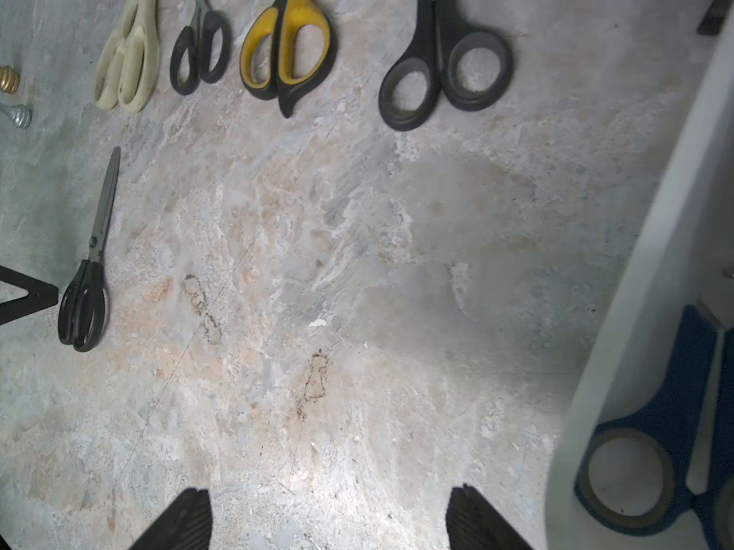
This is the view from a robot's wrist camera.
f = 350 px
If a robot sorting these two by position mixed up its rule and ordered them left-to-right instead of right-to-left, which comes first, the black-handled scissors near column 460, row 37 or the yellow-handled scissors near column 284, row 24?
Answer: the yellow-handled scissors
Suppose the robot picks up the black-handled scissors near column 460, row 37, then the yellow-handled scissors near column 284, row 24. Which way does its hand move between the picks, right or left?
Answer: left
